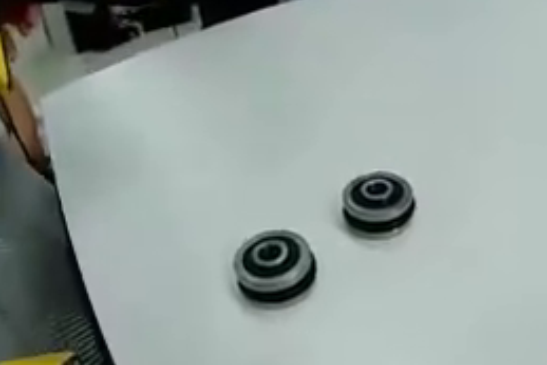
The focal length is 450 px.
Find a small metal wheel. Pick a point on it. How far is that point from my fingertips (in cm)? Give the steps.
Where the fingertips would meet: at (313, 358), depth: about 12.5 cm
Small metal wheel: at (273, 262), depth: about 22.5 cm
Forward = object depth - fingertip depth = 22.5 - 12.5 = 10.0 cm
Right of the fingertips: about -1.8 cm
Down from the fingertips: about -0.6 cm
Straight-line distance = sqrt(forward^2 + right^2 + down^2) = sqrt(10.0^2 + (-1.8)^2 + (-0.6)^2) = 10.2 cm
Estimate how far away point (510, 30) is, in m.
0.52
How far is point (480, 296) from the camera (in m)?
0.21
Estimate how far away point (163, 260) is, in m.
0.27
